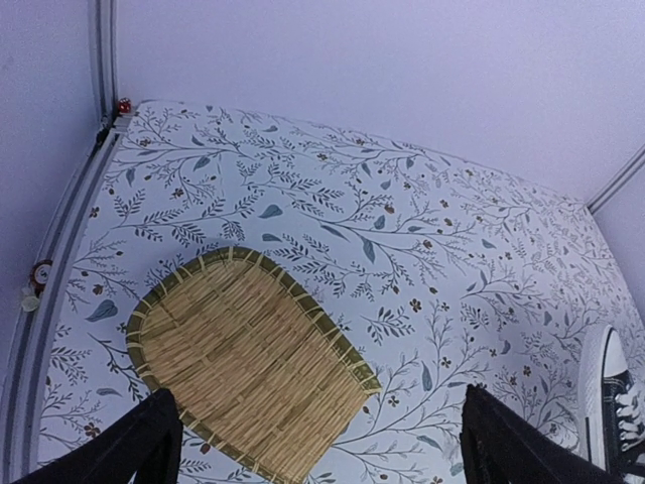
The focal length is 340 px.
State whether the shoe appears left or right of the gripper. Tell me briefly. My answer: right.
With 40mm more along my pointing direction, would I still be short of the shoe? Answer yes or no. yes
